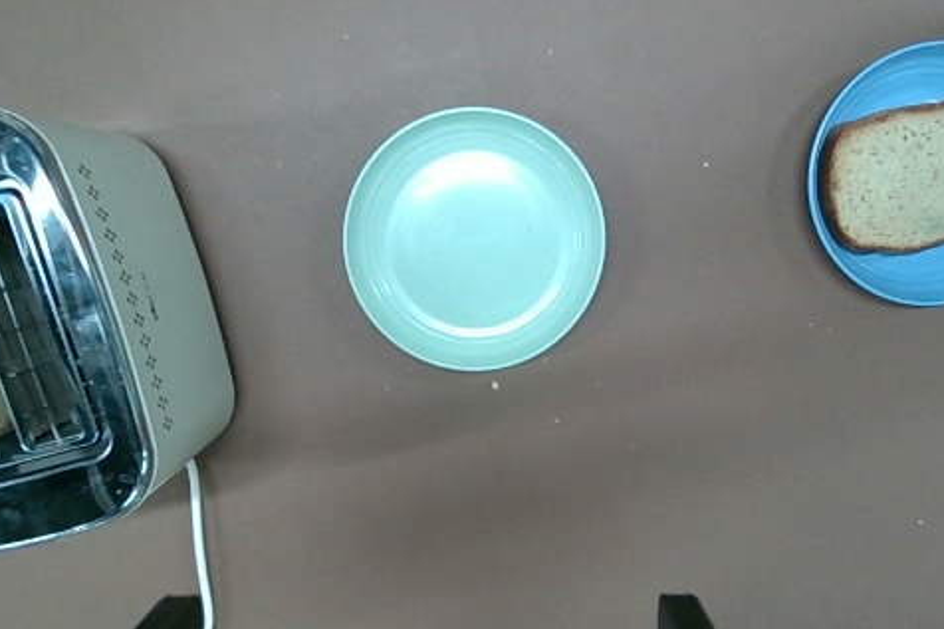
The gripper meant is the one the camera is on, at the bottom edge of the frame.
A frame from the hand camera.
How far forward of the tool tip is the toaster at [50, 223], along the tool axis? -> 26.5 centimetres from the fingertips.
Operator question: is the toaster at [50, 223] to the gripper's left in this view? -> Yes.
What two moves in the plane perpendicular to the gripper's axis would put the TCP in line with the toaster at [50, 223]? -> It's 22.8 centimetres to the left and 9.3 centimetres up.
